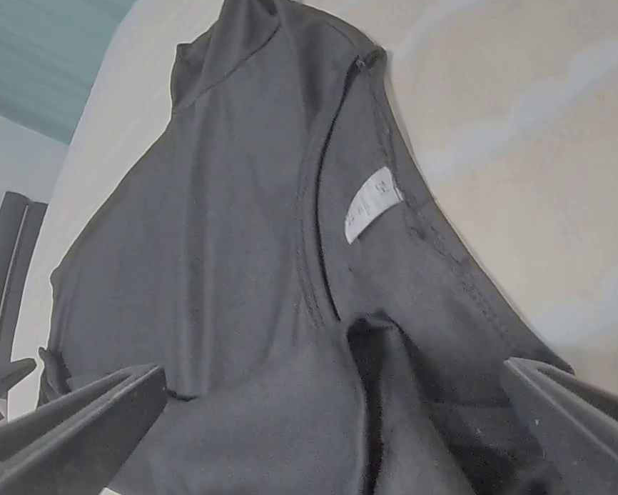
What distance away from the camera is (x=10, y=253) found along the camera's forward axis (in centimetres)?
186.2

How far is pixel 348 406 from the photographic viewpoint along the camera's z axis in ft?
0.421

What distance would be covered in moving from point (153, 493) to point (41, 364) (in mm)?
453

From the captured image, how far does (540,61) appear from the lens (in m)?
0.123

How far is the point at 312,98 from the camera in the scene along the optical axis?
205 millimetres

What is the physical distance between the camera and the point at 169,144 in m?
0.346

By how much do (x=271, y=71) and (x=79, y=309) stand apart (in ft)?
1.235

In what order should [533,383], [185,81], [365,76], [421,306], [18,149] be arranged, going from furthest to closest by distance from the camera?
[18,149] > [185,81] > [365,76] > [421,306] > [533,383]

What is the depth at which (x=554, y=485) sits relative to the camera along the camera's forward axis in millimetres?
87

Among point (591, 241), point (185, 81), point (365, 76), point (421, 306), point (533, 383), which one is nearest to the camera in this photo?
point (533, 383)

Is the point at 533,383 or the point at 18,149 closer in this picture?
the point at 533,383

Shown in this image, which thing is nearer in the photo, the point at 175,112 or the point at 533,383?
the point at 533,383

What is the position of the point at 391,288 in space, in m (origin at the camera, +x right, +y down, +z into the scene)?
(0.032, 0.017, 0.145)

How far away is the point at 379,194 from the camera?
0.512 feet

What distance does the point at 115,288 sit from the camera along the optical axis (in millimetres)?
350

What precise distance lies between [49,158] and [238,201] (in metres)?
2.640

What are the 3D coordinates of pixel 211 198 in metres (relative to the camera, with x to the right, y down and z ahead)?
(-0.069, -0.033, 0.257)

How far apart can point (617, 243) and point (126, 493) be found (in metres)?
0.333

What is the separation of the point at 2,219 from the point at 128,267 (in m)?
2.277

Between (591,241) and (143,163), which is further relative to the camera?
(143,163)

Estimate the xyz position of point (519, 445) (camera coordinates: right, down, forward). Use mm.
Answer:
(62, 62, 98)

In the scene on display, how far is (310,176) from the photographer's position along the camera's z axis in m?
0.192

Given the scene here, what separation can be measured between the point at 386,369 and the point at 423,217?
0.059m
